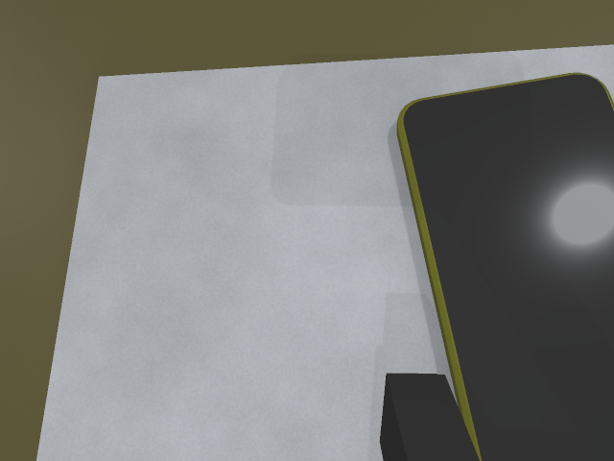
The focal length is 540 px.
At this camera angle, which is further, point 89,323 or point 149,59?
point 149,59

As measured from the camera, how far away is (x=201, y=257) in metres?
0.18

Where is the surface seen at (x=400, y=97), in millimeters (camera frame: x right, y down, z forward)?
(34, -49, 200)

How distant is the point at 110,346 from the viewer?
177 mm

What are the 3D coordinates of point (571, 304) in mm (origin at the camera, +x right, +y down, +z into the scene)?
(78, 22, 160)

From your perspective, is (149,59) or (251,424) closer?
(251,424)

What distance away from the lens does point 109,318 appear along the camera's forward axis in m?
0.18

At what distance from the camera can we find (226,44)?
0.715ft

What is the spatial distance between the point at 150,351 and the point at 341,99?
11.2cm

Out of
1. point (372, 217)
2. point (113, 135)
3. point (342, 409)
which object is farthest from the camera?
point (113, 135)

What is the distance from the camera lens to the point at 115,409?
0.17 meters

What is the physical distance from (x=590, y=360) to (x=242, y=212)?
0.385 ft

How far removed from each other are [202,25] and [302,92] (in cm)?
5.5

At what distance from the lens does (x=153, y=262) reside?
0.611 ft

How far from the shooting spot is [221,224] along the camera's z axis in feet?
0.62

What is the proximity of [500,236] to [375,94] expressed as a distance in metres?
0.07

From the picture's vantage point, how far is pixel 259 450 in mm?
161

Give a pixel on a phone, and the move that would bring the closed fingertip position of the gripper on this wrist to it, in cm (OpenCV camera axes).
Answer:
(521,259), offset (1.2, -2.7, 5.8)
